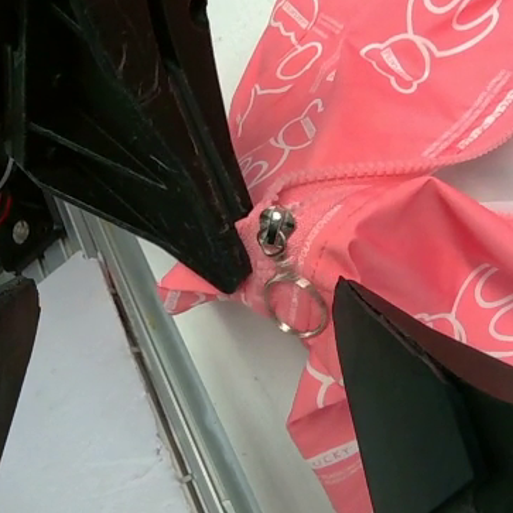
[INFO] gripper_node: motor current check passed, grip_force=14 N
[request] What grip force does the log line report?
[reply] The log line reports a grip force of 14 N.
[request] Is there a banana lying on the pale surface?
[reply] No, there is no banana in view.
[request] How much more must the gripper move forward for its fingers to be level with the slider at (276, 228)?
[reply] Close to 1.0 in.
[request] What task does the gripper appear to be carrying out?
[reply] It appears to be working the zipper on a pink fabric item, reaching for the ring on its pull.
[request] From the wrist camera view, is the slider at (276, 228) on the gripper's left side?
[reply] no
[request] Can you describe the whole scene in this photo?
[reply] Black gripper fingers are positioned around a pink fabric item with white line drawings, which has a zipper with a metal ring attached to its pull. The item rests on a pale surface, and a metal rail runs along the left side next to a white panel.
